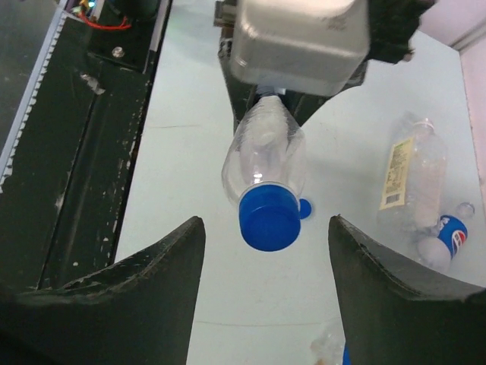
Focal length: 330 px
the bottle at column 265, row 163 forward distance from tips along the gripper's axis (millimetres)	39
the blue cap at column 269, row 214 lateral offset from the jaws (millimetres; count right as positive)	+2
the blue cap at column 269, row 214 depth from viewpoint (millimetres)	152
